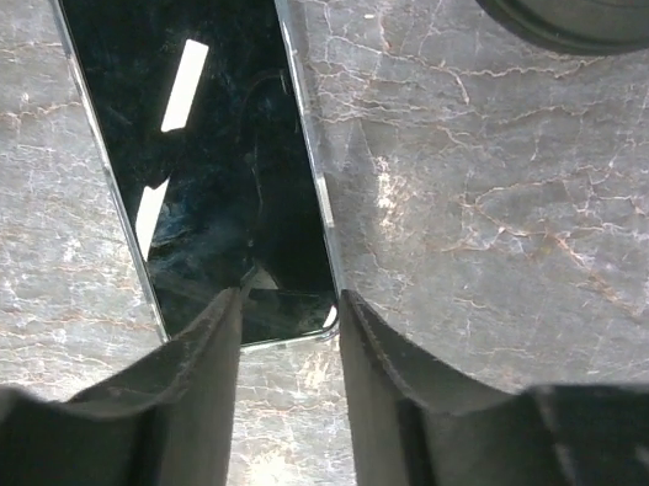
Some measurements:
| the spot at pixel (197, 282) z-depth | 17.8 centimeters |
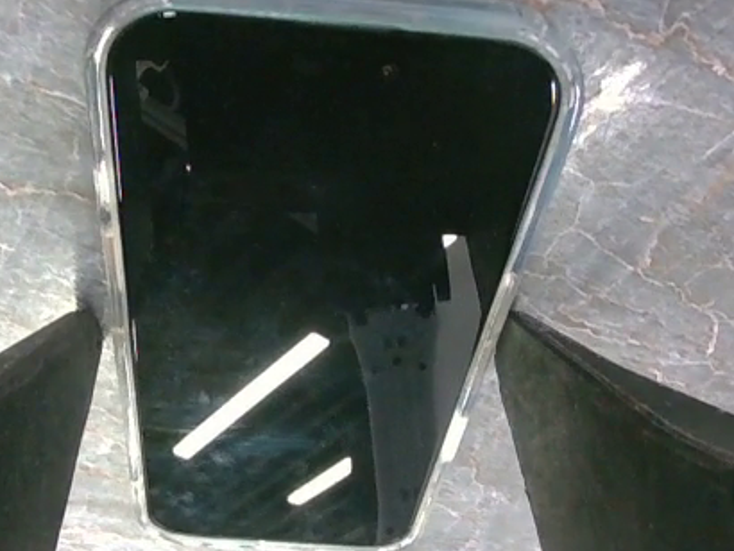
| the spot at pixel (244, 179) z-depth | 11.5 centimeters |
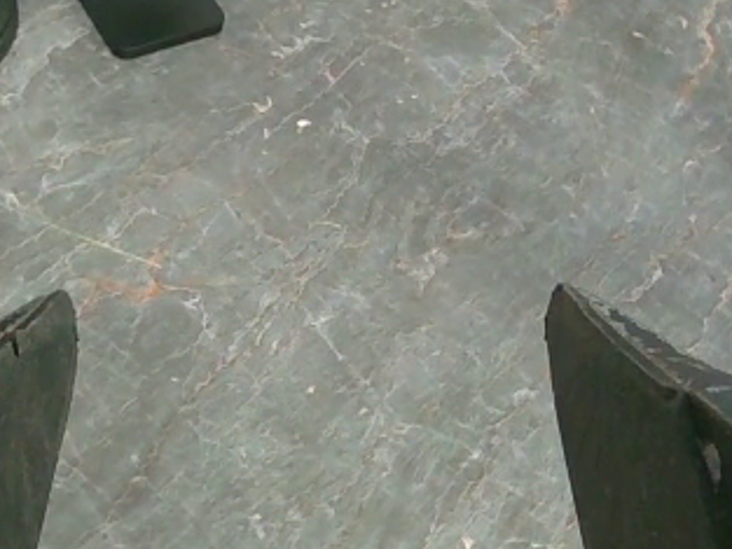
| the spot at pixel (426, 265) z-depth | 48.2 centimeters |
